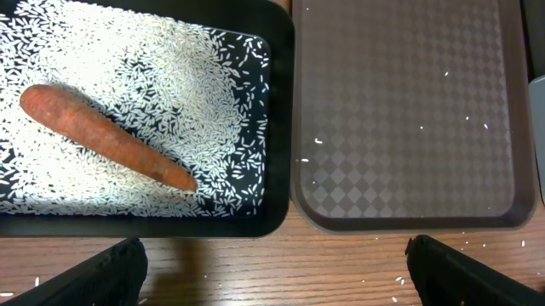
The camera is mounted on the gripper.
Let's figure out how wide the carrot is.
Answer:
23 millimetres
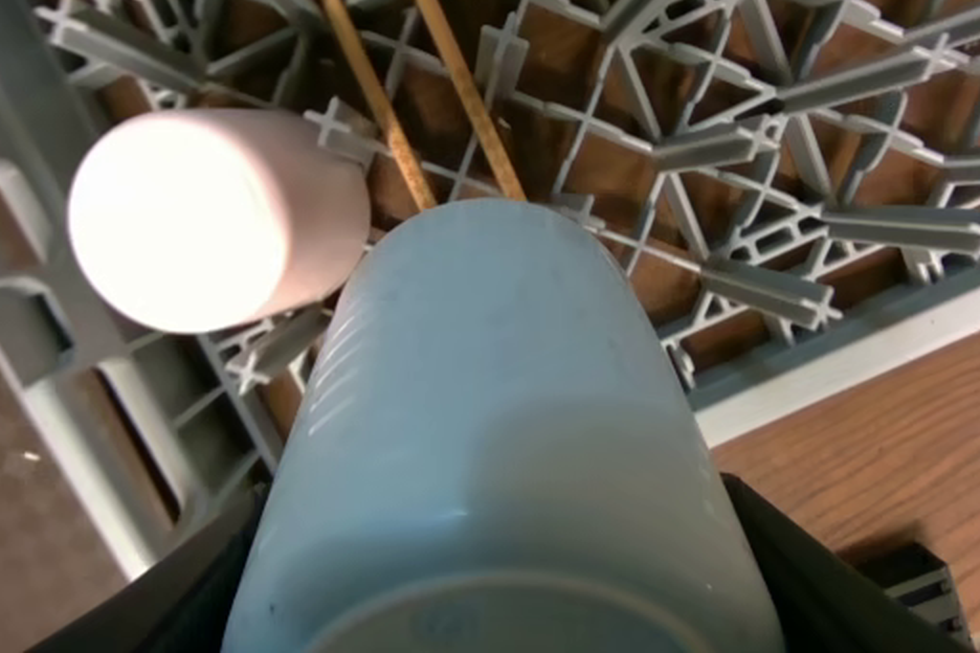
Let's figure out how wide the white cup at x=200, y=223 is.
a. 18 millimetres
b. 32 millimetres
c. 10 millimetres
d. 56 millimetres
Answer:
d.
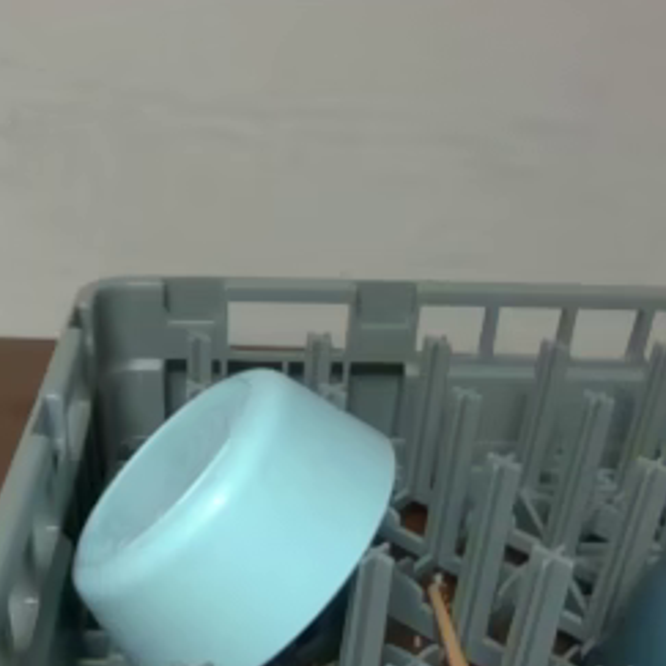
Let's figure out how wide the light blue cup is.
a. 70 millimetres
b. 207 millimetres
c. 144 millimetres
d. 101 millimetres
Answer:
d.
